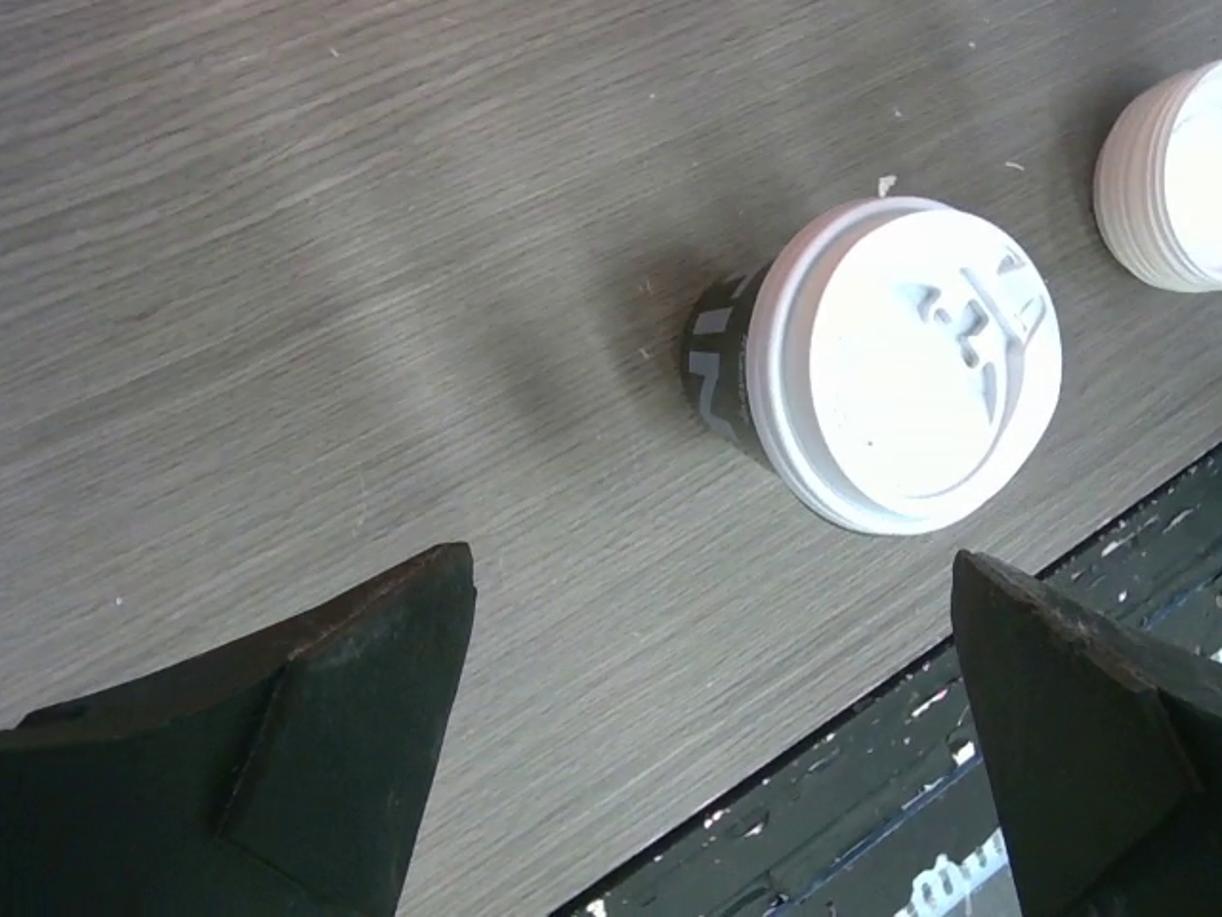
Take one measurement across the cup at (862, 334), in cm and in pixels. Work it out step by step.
Actual size ~ 8.6 cm
Edges: (799, 235), (975, 509)
Size in pixels = sqrt((975 - 799)**2 + (509 - 235)**2) = 326 px
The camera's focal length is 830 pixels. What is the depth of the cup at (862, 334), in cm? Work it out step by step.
Depth = focal length * actual size / size in pixels = 830 * 8.6 / 326 = 21.9 cm
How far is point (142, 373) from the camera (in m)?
0.230
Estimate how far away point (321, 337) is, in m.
0.247
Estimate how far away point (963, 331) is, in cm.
21.5
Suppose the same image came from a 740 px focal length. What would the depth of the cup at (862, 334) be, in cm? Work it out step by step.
Depth = focal length * actual size / size in pixels = 740 * 8.6 / 326 = 19.5 cm
